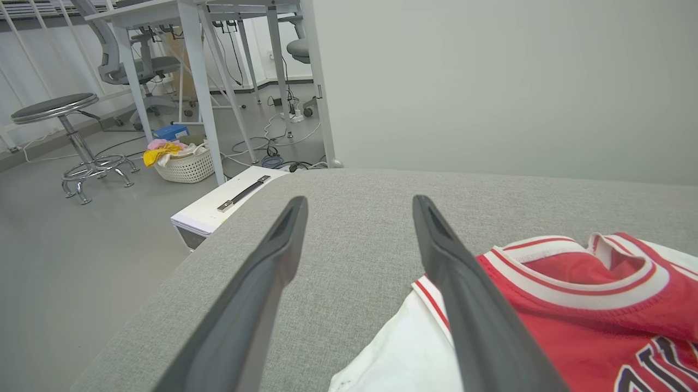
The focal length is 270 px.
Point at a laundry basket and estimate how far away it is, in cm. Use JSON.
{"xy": [187, 169], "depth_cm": 121.7}
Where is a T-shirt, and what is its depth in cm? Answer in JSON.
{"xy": [602, 297], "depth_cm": 18.6}
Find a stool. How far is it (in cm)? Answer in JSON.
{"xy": [54, 108], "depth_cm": 108.3}
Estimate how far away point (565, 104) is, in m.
0.521
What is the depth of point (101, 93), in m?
2.322
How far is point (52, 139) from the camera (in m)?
2.043
